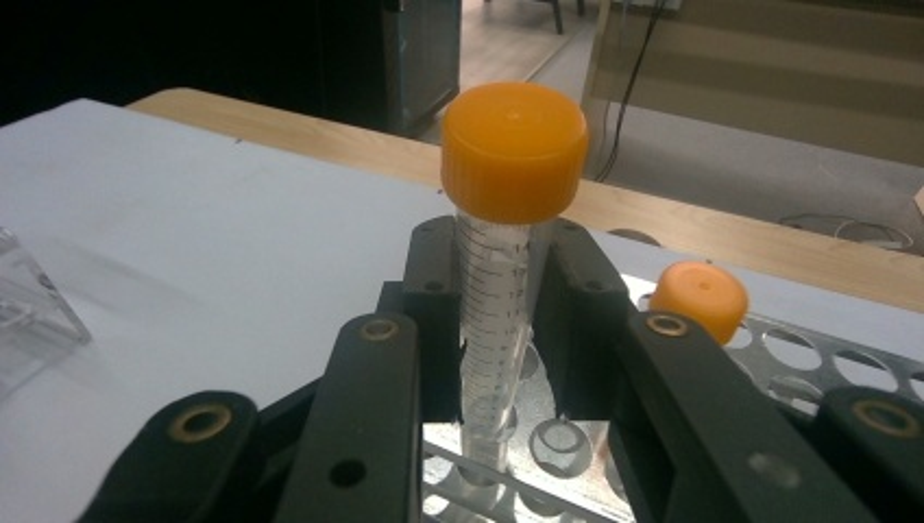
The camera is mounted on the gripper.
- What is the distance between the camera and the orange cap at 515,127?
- 5.9 cm
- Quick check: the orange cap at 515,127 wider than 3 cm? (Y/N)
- N
